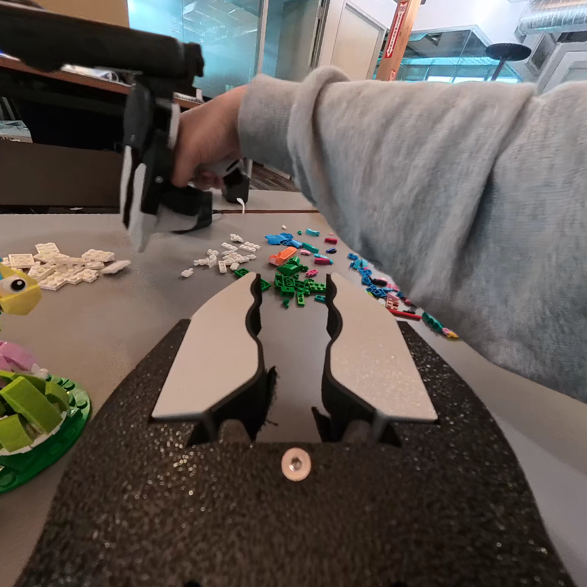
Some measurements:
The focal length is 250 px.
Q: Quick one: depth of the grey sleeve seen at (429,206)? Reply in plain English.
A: Along the camera's viewing axis, the grey sleeve seen at (429,206) is 14.7 cm out.
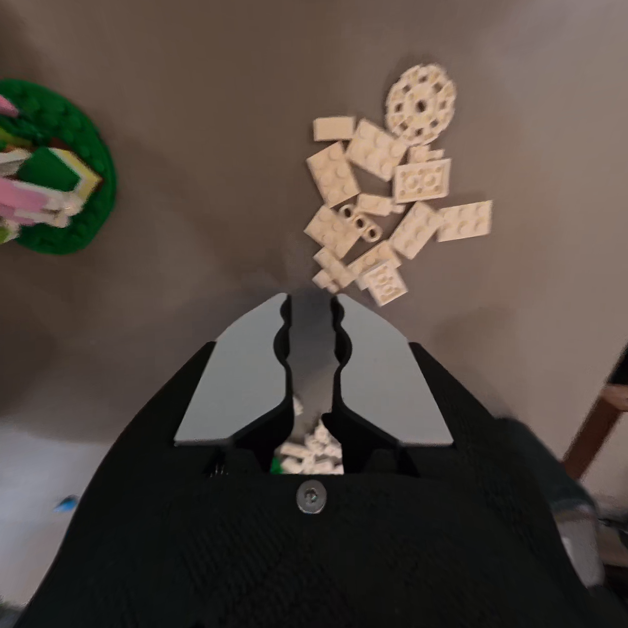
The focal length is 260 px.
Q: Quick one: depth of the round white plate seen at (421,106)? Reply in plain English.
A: Along the camera's viewing axis, the round white plate seen at (421,106) is 11.5 cm out.
